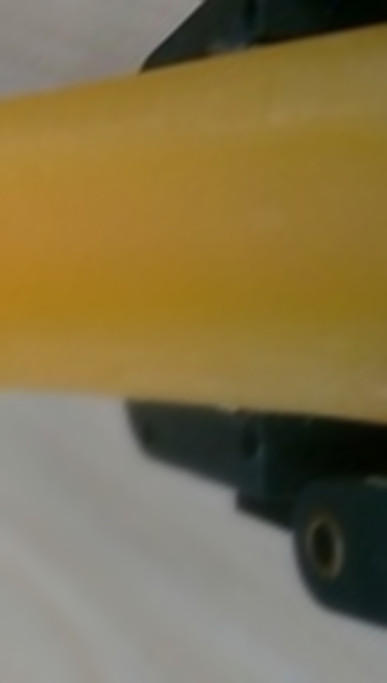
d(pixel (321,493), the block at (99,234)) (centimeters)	3.2
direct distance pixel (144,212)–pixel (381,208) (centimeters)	2.2
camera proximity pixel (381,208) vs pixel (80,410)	pixel (381,208)
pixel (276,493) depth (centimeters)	8.1
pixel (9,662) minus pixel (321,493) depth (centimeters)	12.1
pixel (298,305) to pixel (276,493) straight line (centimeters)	2.1
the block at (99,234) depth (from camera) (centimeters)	8.0
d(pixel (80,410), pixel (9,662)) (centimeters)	6.7
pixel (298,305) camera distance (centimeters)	7.0
